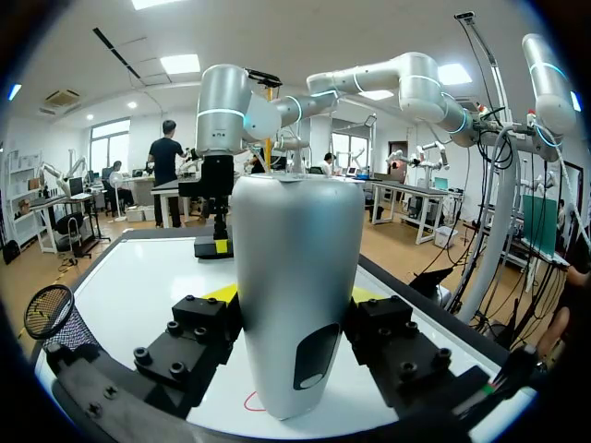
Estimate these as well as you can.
Which would the camera see as farther away: the spot at (365, 227) or the spot at (157, 113)?
=> the spot at (157, 113)
Distance from the spot at (284, 142) to the spot at (406, 294)?
=> around 1.93 meters
Could you figure out which of the spot at (284, 142) and the spot at (192, 123) is farther away?
=> the spot at (192, 123)
Work out whether the spot at (396, 232) or the spot at (406, 294) is the more distant one.
=> the spot at (396, 232)
what's the real distance the spot at (157, 113) to the spot at (365, 227)
=> around 5.62 meters
Could you work out the distance between the spot at (192, 123) and the spot at (418, 137)?
=> around 6.27 meters
